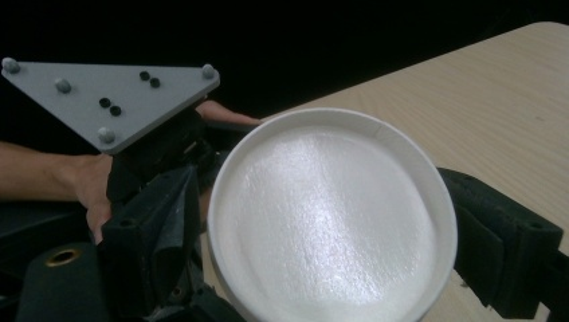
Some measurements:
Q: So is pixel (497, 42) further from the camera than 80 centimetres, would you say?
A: no
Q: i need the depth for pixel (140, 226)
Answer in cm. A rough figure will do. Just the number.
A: 6
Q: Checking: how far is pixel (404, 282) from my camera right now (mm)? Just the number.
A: 76
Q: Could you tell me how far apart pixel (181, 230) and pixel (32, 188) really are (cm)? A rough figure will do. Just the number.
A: 28
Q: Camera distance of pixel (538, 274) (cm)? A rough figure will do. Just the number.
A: 6
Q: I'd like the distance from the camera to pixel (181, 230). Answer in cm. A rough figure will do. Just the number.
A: 7
